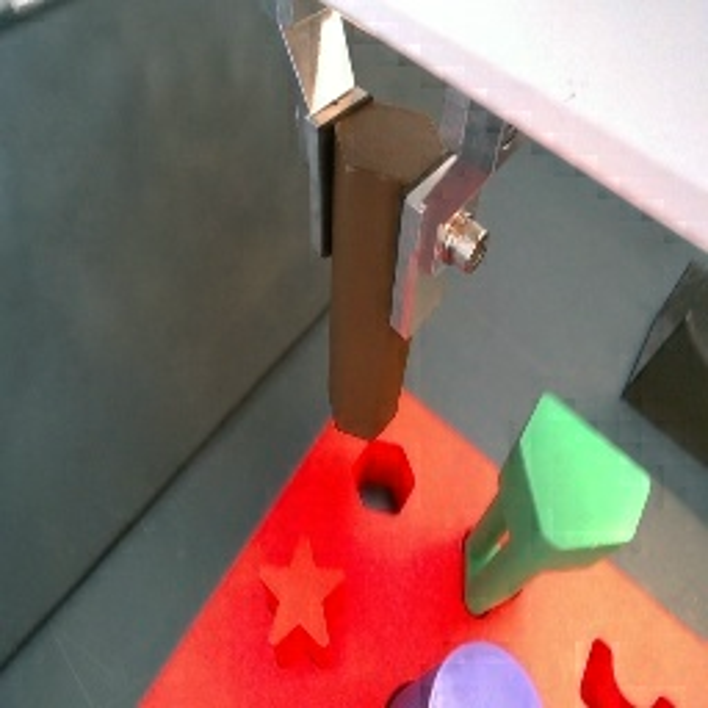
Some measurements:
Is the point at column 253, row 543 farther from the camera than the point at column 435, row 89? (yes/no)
No

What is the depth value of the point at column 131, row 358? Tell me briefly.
Approximately 27.1 cm.

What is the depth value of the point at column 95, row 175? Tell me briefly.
25.5 cm.

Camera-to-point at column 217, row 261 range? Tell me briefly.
Roughly 29.9 cm.

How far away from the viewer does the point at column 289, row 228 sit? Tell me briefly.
Approximately 33.0 cm.

